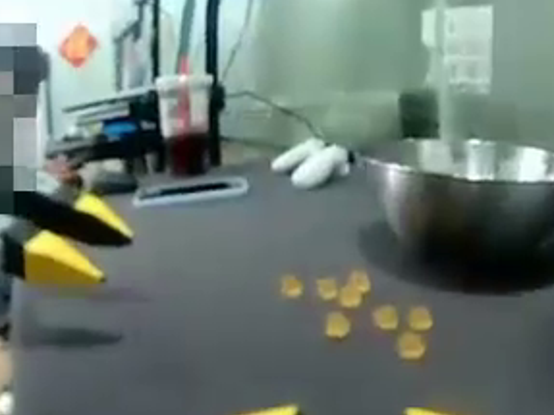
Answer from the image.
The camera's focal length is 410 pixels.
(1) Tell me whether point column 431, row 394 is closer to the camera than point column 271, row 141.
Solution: yes
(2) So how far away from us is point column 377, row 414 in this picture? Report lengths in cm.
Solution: 17
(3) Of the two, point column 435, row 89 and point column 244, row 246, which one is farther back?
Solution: point column 435, row 89
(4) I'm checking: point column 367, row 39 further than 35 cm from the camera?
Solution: yes
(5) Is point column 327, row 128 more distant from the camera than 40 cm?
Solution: yes
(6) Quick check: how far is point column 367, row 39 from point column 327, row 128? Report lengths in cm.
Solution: 28
